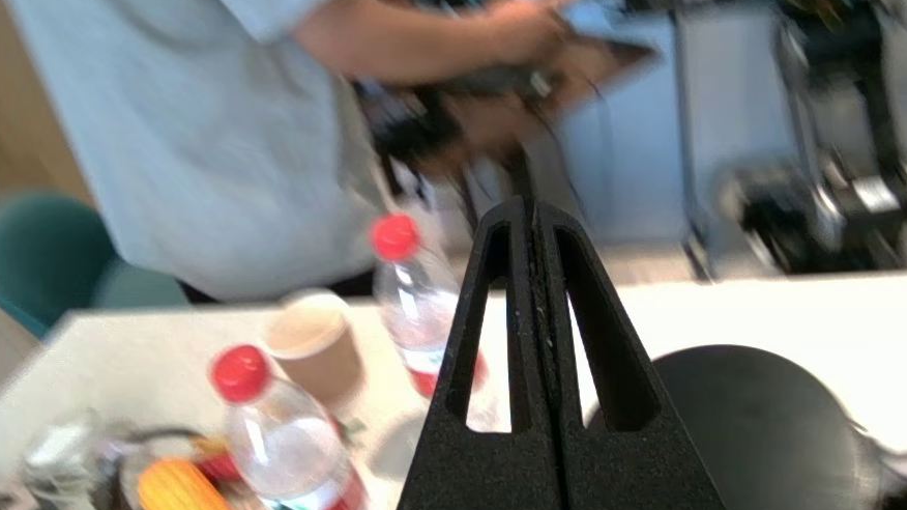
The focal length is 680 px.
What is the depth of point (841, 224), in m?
1.287
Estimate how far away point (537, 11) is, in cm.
89.6
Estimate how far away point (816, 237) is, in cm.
135.8
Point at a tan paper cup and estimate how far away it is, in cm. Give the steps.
Position in the image: (313, 359)
Edge pixels: (282, 305), (363, 386)
Apparent size = sqrt((363 - 282)^2 + (386 - 305)^2) = 115 px
Physical size: about 10.5 cm
Distance = focal length * physical size / apparent size = 680 * 10.5 / 115 = 62.1 cm
